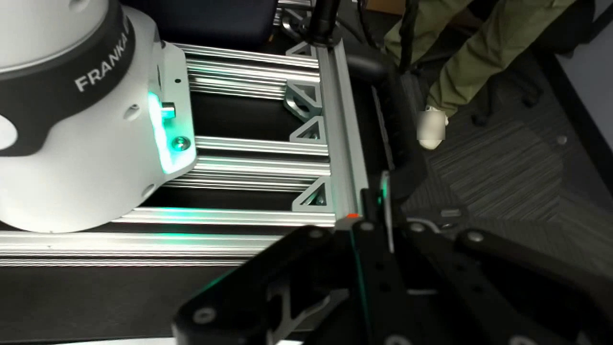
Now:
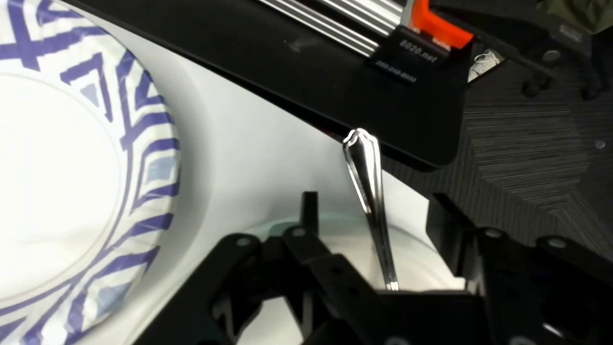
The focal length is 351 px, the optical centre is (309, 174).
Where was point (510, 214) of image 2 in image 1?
[516, 238]
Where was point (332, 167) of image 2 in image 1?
out of view
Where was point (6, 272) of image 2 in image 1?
out of view
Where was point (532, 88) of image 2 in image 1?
[479, 119]
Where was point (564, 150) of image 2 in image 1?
[535, 158]
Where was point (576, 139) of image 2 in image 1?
[540, 144]
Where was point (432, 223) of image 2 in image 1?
moved
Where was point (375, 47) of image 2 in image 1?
hidden
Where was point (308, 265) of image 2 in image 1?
on the gripper
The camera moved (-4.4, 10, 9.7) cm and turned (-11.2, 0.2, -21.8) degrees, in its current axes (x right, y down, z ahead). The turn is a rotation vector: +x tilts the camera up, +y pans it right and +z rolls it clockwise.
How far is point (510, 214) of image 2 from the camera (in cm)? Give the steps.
Same point in image 1: (516, 238)
Lens distortion: small
Without the rotation = (516, 238) rotated by (11.2, -0.2, 21.8) degrees = (482, 239)
Disparity in x = 482 - 510 = -28 px
Pixels from centre = 482 - 309 = 173 px
Depth = (focal length * move right - pixels from centre * move ahead) / disparity = (351 * (-4.4) - 173 * 9.7) / (-28) = (-1544.4 - 1678.1) / (-28) = -3222.5 / (-28) = 115.1 cm
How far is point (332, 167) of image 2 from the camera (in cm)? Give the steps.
Same point in image 1: out of view, so can't triangulate
Estimated depth ≈ 21.0 cm
